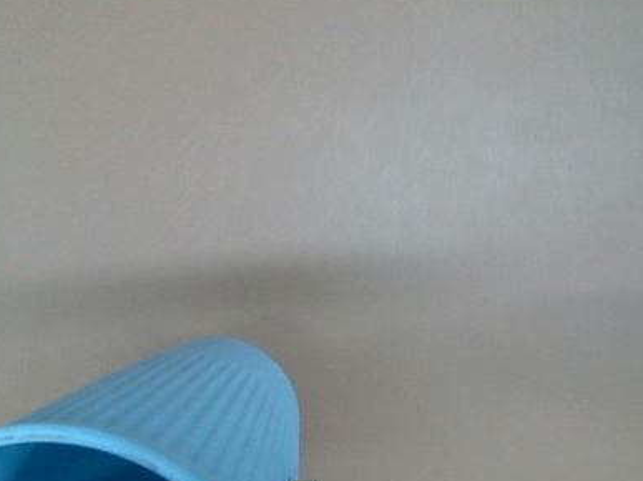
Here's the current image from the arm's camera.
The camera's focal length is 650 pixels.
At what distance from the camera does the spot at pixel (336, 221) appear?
39.1 cm.
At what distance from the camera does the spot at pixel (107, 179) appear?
39.6 cm.
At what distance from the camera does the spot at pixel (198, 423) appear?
13.9 cm.
